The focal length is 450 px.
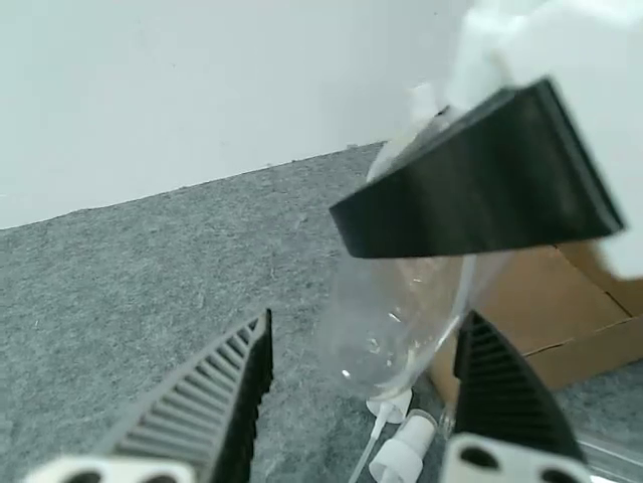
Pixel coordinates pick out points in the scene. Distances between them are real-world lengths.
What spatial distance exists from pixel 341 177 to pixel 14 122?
292 mm

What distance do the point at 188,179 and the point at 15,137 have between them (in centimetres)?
15.0

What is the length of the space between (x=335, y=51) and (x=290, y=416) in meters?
0.342

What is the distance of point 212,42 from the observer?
40.6 cm

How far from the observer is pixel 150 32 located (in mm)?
389

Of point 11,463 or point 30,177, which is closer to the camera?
point 11,463

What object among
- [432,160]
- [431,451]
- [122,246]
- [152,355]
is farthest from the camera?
[122,246]

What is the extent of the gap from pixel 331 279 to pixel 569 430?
0.252m

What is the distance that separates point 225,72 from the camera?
42.3 centimetres

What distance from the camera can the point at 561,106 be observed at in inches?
2.49

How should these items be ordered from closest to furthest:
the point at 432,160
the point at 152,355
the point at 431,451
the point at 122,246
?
the point at 432,160, the point at 431,451, the point at 152,355, the point at 122,246

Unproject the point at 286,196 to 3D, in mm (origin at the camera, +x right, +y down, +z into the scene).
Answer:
(-32, -47, 420)

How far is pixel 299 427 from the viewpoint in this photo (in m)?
0.252

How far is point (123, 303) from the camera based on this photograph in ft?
1.094

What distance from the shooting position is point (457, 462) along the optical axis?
7.1 centimetres

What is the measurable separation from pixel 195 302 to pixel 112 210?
0.174 meters

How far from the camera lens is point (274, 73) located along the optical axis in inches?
17.19

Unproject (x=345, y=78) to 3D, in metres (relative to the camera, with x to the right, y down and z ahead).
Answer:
(0.024, -0.171, 0.460)

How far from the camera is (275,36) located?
0.419 meters

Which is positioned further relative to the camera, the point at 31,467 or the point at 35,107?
the point at 35,107

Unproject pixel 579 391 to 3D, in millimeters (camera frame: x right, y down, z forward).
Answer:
(139, 78, 246)

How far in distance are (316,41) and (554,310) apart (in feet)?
1.031
